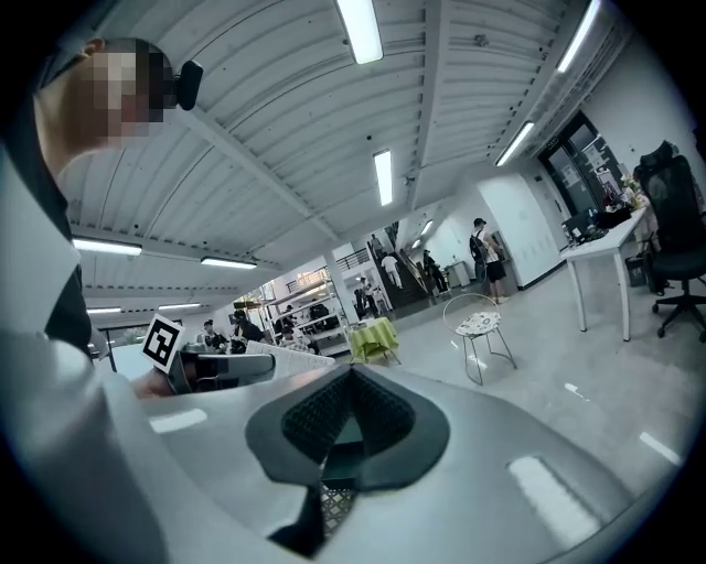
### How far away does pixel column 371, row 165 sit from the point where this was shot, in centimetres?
Along the camera's viewing axis, pixel column 371, row 165 is 219.5 cm out.

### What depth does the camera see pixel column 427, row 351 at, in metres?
The distance between the lens and pixel column 427, row 351 is 2.227 m.

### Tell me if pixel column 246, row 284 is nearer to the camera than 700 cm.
Yes.

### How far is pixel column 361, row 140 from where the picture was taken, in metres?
From where the picture was taken, pixel column 361, row 140 is about 1.686 m away.

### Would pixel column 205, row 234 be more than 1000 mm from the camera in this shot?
Yes.

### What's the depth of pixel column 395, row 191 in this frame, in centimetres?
In this image, the depth of pixel column 395, row 191 is roughly 310.7 cm.

